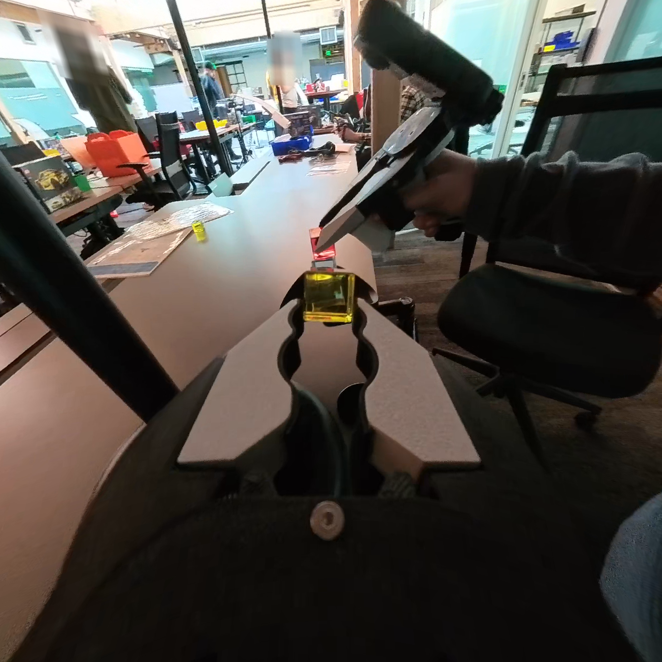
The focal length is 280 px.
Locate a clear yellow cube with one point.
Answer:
(328, 297)

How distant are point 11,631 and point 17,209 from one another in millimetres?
318

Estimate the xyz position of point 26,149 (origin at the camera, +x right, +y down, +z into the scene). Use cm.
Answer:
(-276.0, -164.7, 252.0)

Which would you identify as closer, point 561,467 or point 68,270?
point 68,270

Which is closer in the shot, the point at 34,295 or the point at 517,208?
the point at 34,295

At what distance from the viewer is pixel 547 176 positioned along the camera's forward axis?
24.0 centimetres

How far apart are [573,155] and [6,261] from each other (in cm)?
38.8

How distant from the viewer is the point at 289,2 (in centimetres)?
437.1

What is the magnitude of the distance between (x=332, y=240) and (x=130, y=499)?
254 mm

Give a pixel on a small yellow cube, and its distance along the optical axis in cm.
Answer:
(199, 229), 80.8 cm

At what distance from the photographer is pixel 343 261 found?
59.0cm

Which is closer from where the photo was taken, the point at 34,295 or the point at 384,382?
the point at 384,382

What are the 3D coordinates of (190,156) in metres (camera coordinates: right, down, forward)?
(-2.053, -2.550, 4.048)

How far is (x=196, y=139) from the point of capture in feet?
12.267

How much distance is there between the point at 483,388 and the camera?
108.2 cm

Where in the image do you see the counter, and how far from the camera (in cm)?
(214, 286), 57.0 cm

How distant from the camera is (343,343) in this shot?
0.408 m

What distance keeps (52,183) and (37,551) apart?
96.71 inches

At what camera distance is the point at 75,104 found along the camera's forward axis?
4.849 metres

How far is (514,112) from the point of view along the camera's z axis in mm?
2627
